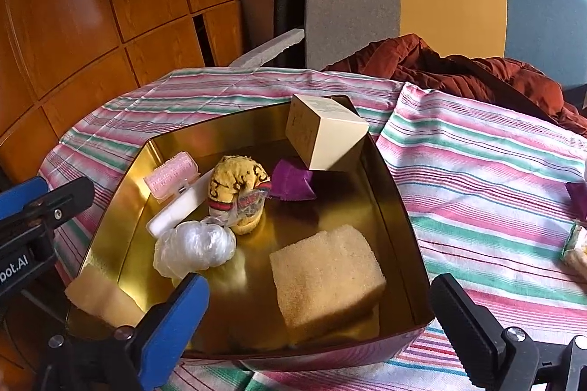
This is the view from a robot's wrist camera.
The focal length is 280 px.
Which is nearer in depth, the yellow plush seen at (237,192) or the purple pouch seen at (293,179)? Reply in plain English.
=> The yellow plush is the nearer one.
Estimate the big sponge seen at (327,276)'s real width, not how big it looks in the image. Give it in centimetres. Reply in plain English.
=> Close to 6.7cm.
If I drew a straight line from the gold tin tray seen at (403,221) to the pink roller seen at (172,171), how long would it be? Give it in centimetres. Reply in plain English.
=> Roughly 25.8cm in a straight line.
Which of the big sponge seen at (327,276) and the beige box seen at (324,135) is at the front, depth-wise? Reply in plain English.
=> The big sponge, it seems.
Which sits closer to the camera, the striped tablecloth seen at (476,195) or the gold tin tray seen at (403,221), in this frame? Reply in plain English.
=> It's the gold tin tray.
